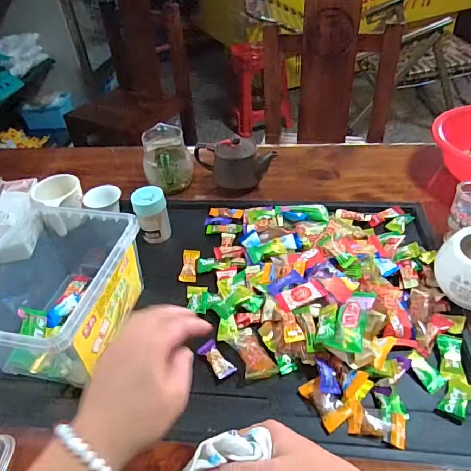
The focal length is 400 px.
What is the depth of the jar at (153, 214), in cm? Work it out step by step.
Endpoints: (143, 186), (162, 242)
True span ≈ 9.3 cm
Span in pixels = √((162 - 143)² + (242 - 186)²) = 59 px
Distance from the camera = focal length × true span / span in pixels = 400 × 9.3 / 59 = 63.1 cm
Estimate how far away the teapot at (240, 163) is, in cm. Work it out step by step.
Endpoints: (194, 155), (276, 155)
True span ≈ 14.4 cm
Span in pixels = 276 - 194 = 82 px
Distance from the camera = focal length × true span / span in pixels = 400 × 14.4 / 82 = 70.2 cm
